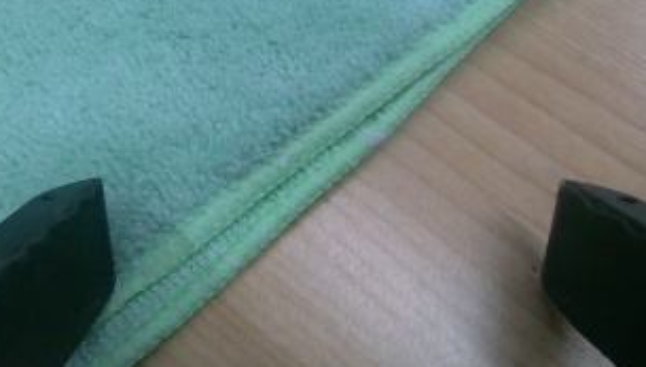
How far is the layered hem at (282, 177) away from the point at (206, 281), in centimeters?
Just about 2.5 cm.

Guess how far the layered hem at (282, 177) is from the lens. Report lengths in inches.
Somewhere near 3.7 in.

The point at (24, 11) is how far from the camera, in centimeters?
I'd estimate 10.4 cm.

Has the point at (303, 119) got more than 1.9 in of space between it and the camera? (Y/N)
Y

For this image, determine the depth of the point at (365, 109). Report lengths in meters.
Estimated at 0.099 m.

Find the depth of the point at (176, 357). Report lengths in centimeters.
Its depth is about 9.0 cm.

